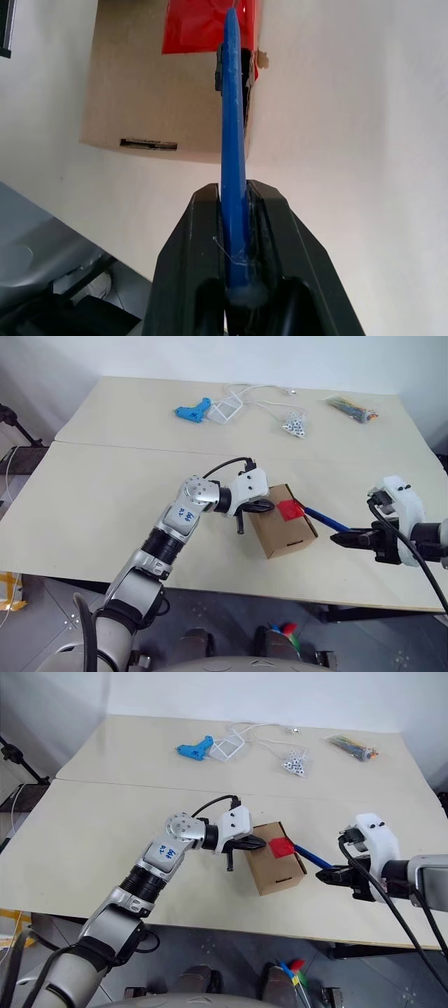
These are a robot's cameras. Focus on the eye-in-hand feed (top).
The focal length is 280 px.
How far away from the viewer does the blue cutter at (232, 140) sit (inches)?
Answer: 3.2
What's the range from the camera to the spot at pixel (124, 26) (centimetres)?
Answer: 16.5
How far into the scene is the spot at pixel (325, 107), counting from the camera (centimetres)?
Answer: 19.4
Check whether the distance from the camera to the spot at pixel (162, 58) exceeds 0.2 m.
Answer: no
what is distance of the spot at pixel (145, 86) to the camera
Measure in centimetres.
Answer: 16.1
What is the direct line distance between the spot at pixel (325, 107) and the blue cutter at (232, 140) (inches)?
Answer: 5.4
